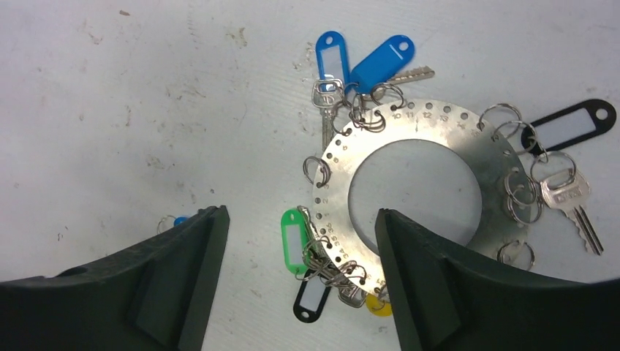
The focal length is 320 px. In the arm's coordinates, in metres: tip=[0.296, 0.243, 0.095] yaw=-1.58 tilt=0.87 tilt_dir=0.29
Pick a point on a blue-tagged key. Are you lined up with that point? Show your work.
Blue-tagged key: at (390, 56)
Going straight down, the gripper lands at: (342, 194)
Gap right in the image ≈ 0.034 m
Gap up in the image ≈ 0.094 m
Image right, in the arm's axes = (cos(yaw), sin(yaw)) = (cos(-1.58), sin(-1.58)) = (-0.009, -1.000)
Image up, in the arm's axes = (-sin(yaw), cos(yaw)) = (1.000, -0.009)
Move = gap right · image right + gap up · image up = 0.034 · (-0.009, -1.000) + 0.094 · (1.000, -0.009) = (0.094, -0.035) m
New position = tip + move = (0.296, 0.243) + (0.094, -0.035) = (0.390, 0.208) m
Distance to move = √(0.094² + (-0.035)²) = 0.100 m
Lined up (within 0.02 m)? 0.100 ≥ 0.02, so no
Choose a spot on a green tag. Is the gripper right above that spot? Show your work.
Green tag: at (293, 223)
Going straight down, the gripper lands at: (342, 194)
Gap right in the image ≈ -0.037 m
Gap up in the image ≈ -0.023 m
Image right, in the arm's axes = (cos(yaw), sin(yaw)) = (cos(-1.58), sin(-1.58)) = (-0.009, -1.000)
Image up, in the arm's axes = (-sin(yaw), cos(yaw)) = (1.000, -0.009)
Move = gap right · image right + gap up · image up = -0.037 · (-0.009, -1.000) + (-0.023) · (1.000, -0.009) = (-0.023, 0.037) m
New position = tip + move = (0.296, 0.243) + (-0.023, 0.037) = (0.273, 0.280) m
Distance to move = √((-0.023)² + 0.037²) = 0.044 m
Lined up (within 0.02 m)? 0.044 ≥ 0.02, so no
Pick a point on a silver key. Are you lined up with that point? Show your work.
Silver key: at (564, 197)
Going straight down, the gripper lands at: (342, 194)
Gap right in the image ≈ 0.137 m
Gap up in the image ≈ 0.002 m
Image right, in the arm's axes = (cos(yaw), sin(yaw)) = (cos(-1.58), sin(-1.58)) = (-0.009, -1.000)
Image up, in the arm's axes = (-sin(yaw), cos(yaw)) = (1.000, -0.009)
Move = gap right · image right + gap up · image up = 0.137 · (-0.009, -1.000) + 0.002 · (1.000, -0.009) = (0.001, -0.137) m
New position = tip + move = (0.296, 0.243) + (0.001, -0.137) = (0.297, 0.106) m
Distance to move = √(0.001² + (-0.137)²) = 0.137 m
Lined up (within 0.02 m)? 0.137 ≥ 0.02, so no
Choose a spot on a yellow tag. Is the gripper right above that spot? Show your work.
Yellow tag: at (379, 307)
Going straight down, the gripper lands at: (342, 194)
Gap right in the image ≈ 0.029 m
Gap up in the image ≈ -0.081 m
Image right, in the arm's axes = (cos(yaw), sin(yaw)) = (cos(-1.58), sin(-1.58)) = (-0.009, -1.000)
Image up, in the arm's axes = (-sin(yaw), cos(yaw)) = (1.000, -0.009)
Move = gap right · image right + gap up · image up = 0.029 · (-0.009, -1.000) + (-0.081) · (1.000, -0.009) = (-0.081, -0.028) m
New position = tip + move = (0.296, 0.243) + (-0.081, -0.028) = (0.215, 0.215) m
Distance to move = √((-0.081)² + (-0.028)²) = 0.086 m
Lined up (within 0.02 m)? 0.086 ≥ 0.02, so no
